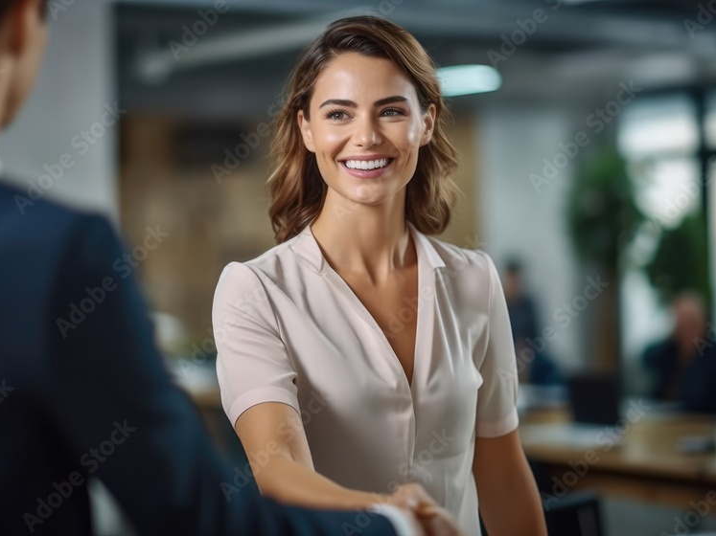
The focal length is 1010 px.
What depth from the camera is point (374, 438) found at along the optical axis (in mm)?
1365

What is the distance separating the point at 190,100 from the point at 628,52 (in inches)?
165

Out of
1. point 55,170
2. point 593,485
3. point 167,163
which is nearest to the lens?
point 593,485

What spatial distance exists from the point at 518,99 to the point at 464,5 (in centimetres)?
320

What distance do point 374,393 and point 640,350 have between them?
318 inches

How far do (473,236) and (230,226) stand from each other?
258cm

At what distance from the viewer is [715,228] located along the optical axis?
329 inches

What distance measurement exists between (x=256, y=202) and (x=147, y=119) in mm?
1378

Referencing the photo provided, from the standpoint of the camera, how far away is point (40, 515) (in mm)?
949

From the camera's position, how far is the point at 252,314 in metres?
1.36

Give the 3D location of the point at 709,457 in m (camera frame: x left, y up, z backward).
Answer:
(-1.30, -0.70, -3.76)

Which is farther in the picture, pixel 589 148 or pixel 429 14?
pixel 589 148

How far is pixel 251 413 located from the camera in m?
1.30

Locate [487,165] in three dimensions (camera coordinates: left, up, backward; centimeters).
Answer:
(-129, 103, -1009)

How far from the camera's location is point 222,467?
3.38 feet

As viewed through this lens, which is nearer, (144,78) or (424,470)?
(424,470)

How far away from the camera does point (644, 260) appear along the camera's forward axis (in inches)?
298

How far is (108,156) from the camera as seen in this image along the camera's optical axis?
18.3ft

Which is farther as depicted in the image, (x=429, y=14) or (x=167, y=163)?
(x=167, y=163)

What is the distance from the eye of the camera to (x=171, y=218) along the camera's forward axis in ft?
33.7

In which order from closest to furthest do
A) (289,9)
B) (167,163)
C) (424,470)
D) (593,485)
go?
(424,470) < (593,485) < (289,9) < (167,163)

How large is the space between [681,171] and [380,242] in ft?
25.0

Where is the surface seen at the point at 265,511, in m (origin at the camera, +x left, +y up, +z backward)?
(0.10, -0.25, -1.05)
